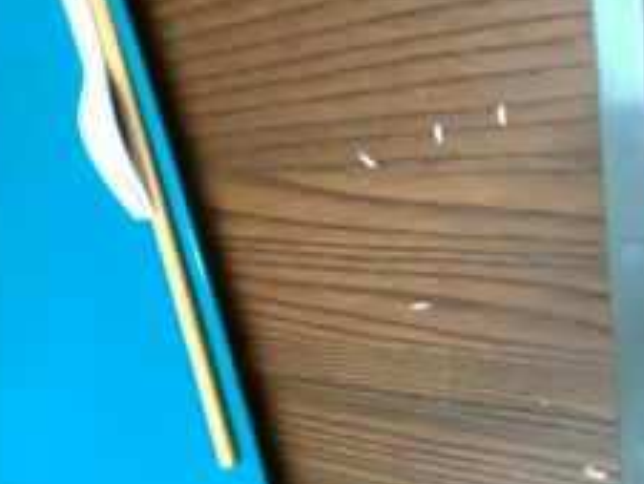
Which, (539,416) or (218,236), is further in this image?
(218,236)

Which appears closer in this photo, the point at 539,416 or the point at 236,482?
the point at 539,416

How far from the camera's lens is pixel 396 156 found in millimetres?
293

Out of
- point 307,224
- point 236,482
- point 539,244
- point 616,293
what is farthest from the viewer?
point 236,482

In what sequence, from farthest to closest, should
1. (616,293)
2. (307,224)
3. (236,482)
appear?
1. (236,482)
2. (307,224)
3. (616,293)

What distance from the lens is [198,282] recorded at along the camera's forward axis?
1.056ft

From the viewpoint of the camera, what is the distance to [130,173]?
1.063 ft

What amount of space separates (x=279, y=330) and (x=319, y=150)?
0.067 meters

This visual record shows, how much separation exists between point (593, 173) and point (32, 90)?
21.1cm

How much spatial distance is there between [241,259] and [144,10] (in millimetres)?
94

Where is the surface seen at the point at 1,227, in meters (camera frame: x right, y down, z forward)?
(-0.133, -0.006, 0.378)

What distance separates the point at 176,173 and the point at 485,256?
107 mm

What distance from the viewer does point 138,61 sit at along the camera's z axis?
310 millimetres

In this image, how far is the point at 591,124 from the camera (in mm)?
264

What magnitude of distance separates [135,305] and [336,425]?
0.090m

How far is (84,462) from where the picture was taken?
0.386m

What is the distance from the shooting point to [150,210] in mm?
328

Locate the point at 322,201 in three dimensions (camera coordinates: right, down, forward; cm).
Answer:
(-0.1, -1.3, 30.9)

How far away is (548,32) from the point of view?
0.865ft

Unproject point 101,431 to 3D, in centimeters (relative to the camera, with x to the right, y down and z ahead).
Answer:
(-9.1, 7.8, 37.7)

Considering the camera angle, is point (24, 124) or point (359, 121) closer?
point (359, 121)

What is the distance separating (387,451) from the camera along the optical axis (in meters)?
0.318

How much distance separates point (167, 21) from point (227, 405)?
137 mm
